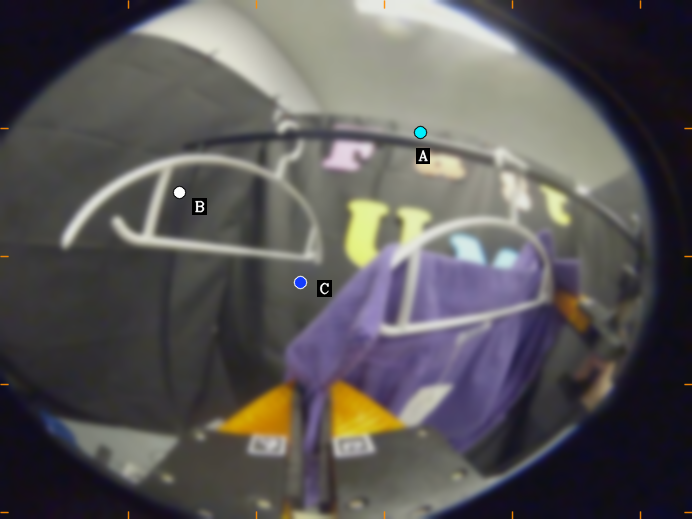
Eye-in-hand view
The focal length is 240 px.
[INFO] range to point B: 710 millimetres
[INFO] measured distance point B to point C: 664 millimetres
